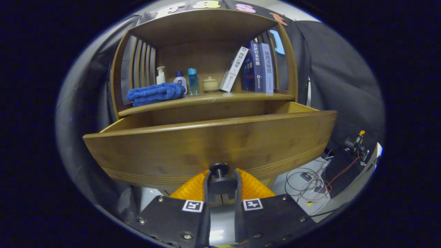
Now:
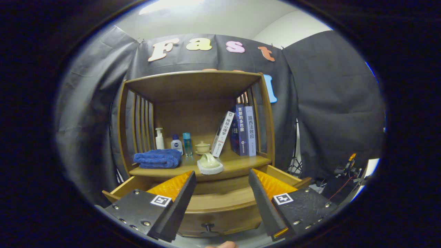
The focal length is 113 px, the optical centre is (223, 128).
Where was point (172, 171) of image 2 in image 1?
[172, 102]
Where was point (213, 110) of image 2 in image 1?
[223, 52]
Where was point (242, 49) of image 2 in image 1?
[253, 11]
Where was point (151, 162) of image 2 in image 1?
[147, 95]
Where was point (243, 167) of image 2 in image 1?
[259, 97]
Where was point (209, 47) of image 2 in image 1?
[218, 5]
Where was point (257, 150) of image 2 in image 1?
[275, 88]
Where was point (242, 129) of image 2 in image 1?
[257, 63]
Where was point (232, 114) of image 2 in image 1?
[246, 49]
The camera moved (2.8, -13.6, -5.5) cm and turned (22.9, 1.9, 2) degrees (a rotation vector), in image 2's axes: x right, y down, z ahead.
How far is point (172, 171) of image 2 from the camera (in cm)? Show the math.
In image 1: (172, 102)
Lens distortion: too large to triangulate
Depth by eye ≈ 33.9 cm
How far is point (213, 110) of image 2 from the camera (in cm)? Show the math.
In image 1: (223, 52)
Lens distortion: too large to triangulate
Depth by eye ≈ 69.9 cm
